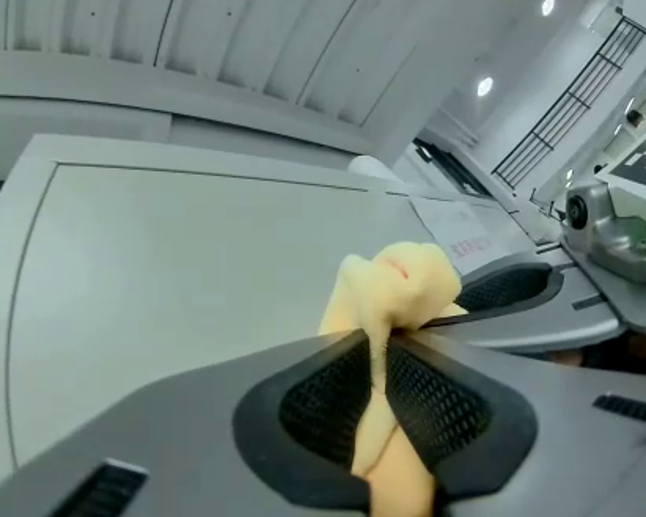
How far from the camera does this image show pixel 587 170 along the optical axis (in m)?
3.41

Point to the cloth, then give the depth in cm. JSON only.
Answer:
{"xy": [393, 289], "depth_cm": 10.0}

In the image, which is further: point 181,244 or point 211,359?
point 181,244

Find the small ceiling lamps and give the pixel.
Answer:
[549, 7]

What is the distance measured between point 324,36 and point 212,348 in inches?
51.76

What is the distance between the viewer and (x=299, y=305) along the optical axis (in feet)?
0.45

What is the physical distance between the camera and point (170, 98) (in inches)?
29.82

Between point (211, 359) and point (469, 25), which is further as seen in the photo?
point (469, 25)

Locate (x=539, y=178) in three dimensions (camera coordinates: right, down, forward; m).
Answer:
(5.041, -1.729, 3.885)

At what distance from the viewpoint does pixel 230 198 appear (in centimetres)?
15.8

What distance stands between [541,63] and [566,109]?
134.9 cm

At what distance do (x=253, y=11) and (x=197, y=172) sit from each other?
110.7cm

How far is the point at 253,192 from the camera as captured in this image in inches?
6.72

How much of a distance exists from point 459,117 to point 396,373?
6.01 m

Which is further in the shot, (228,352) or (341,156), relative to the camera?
(341,156)

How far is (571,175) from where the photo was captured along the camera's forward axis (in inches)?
144.44

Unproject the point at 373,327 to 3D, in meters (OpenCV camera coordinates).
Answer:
(0.022, 0.032, 0.108)

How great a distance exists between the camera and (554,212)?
41.75 inches

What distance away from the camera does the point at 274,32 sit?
30.78 inches
